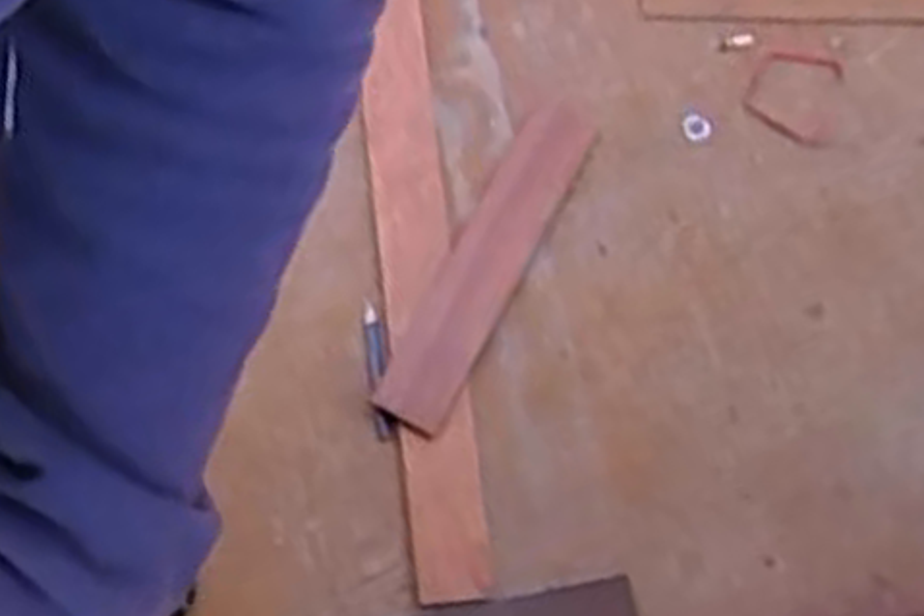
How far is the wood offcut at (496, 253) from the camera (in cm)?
132.6
